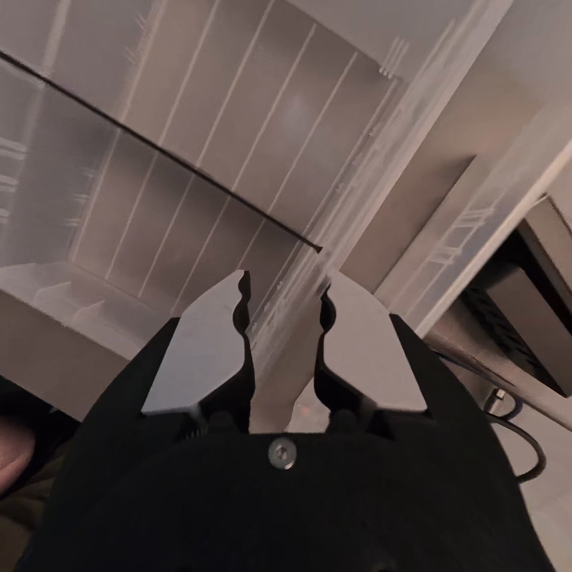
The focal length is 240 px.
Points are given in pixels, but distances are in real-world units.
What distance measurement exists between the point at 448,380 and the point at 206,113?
230 mm

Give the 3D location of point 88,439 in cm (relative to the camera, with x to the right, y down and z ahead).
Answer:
(-4.6, 3.6, 5.6)

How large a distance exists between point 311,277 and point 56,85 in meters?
0.22

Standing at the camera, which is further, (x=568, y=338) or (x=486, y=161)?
(x=486, y=161)

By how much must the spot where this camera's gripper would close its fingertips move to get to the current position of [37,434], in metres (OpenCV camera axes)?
(-0.414, 0.254, 0.255)

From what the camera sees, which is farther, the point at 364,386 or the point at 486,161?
the point at 486,161

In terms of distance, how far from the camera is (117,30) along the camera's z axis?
17.8 cm

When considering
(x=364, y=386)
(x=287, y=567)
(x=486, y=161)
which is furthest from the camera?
(x=486, y=161)

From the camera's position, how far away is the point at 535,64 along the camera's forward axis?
166mm

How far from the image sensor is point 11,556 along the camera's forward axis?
0.768 feet

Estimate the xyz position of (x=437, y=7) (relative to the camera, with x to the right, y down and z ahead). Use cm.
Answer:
(10.3, -19.0, 16.4)

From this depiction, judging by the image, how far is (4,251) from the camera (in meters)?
0.18

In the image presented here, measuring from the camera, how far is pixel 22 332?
24.7 cm

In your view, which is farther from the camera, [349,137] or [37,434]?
[37,434]

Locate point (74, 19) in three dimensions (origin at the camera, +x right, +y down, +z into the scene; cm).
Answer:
(-14.1, -17.8, 16.1)

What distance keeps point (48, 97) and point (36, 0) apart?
0.05m

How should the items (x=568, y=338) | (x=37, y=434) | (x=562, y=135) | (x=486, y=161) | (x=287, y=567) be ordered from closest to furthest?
(x=287, y=567) → (x=562, y=135) → (x=568, y=338) → (x=486, y=161) → (x=37, y=434)

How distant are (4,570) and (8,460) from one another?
5.87 inches

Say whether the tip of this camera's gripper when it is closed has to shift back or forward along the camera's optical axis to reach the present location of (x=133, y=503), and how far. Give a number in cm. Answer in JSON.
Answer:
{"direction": "back", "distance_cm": 10.2}

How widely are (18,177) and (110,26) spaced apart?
0.422ft

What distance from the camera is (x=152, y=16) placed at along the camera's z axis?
0.581 ft

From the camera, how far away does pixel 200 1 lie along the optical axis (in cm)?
17.3

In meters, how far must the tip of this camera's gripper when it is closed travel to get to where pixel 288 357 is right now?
0.12

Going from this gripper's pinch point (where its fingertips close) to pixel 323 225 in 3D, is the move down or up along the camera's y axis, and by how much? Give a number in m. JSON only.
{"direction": "up", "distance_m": 0.042}

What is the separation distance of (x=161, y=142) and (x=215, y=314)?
18.0cm

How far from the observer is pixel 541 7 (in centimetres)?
15.9

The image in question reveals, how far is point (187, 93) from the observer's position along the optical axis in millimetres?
187
